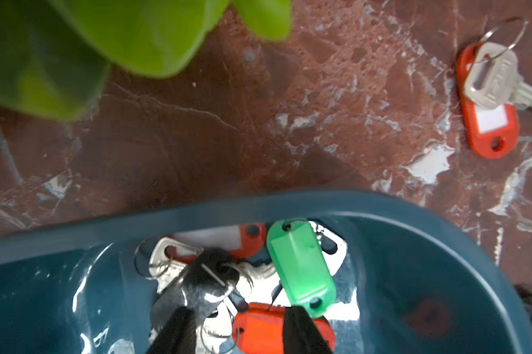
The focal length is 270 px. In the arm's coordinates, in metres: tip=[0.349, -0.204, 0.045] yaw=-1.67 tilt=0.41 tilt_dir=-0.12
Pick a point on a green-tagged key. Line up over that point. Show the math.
Green-tagged key: pixel (293, 242)
Spot straight below the gripper: (238, 282)
Gap right in the image ≈ 0.024 m
Gap up in the image ≈ 0.018 m
Image right, in the arm's axes = (cos(yaw), sin(yaw)) = (cos(-1.67), sin(-1.67)) = (-0.099, -0.995)
Image up, in the arm's axes = (-sin(yaw), cos(yaw)) = (0.995, -0.099)
Move = gap right × image right + gap up × image up = 0.024 × (-0.099, -0.995) + 0.018 × (0.995, -0.099) = (0.016, -0.026) m
Goal = tip + move = (0.349, -0.204) + (0.016, -0.026) = (0.365, -0.230) m
Distance to move = √(0.016² + (-0.026)²) = 0.031 m
Already lined up (within 0.02 m)? 0.031 ≥ 0.02, so no
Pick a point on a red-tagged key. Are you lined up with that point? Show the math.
Red-tagged key: pixel (257, 327)
Spot straight below the gripper: (238, 282)
Gap right in the image ≈ 0.009 m
Gap up in the image ≈ -0.019 m
Image right, in the arm's axes = (cos(yaw), sin(yaw)) = (cos(-1.67), sin(-1.67)) = (-0.099, -0.995)
Image up, in the arm's axes = (-sin(yaw), cos(yaw)) = (0.995, -0.099)
Move = gap right × image right + gap up × image up = 0.009 × (-0.099, -0.995) + (-0.019) × (0.995, -0.099) = (-0.020, -0.007) m
Goal = tip + move = (0.349, -0.204) + (-0.020, -0.007) = (0.329, -0.211) m
Distance to move = √((-0.020)² + (-0.007)²) = 0.021 m
Lined up (within 0.02 m)? 0.021 ≥ 0.02, so no
